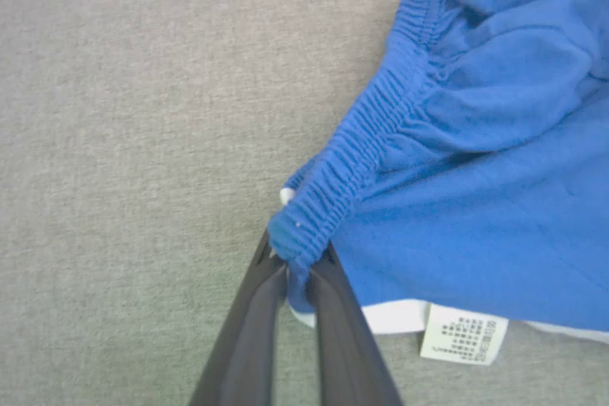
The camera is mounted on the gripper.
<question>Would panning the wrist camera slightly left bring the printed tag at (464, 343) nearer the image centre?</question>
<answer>no</answer>
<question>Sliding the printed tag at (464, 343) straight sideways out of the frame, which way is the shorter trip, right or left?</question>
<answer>right</answer>
